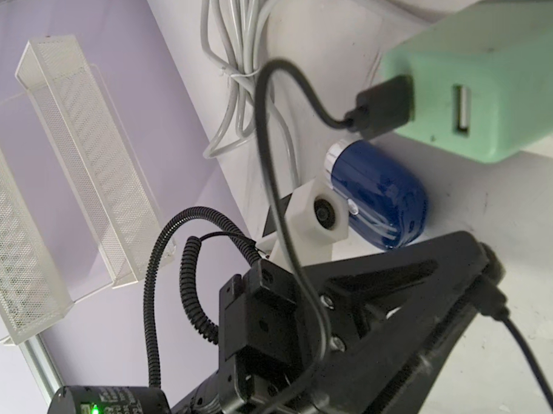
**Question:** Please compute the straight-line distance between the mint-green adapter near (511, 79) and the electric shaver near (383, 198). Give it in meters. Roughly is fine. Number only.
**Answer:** 0.16

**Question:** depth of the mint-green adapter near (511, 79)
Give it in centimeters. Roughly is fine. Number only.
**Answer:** 11

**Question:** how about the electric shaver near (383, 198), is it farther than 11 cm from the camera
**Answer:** yes

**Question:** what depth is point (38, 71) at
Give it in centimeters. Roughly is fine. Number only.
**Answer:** 54

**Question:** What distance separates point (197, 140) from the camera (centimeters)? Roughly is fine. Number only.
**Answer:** 72

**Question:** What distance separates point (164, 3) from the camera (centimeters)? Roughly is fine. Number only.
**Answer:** 59

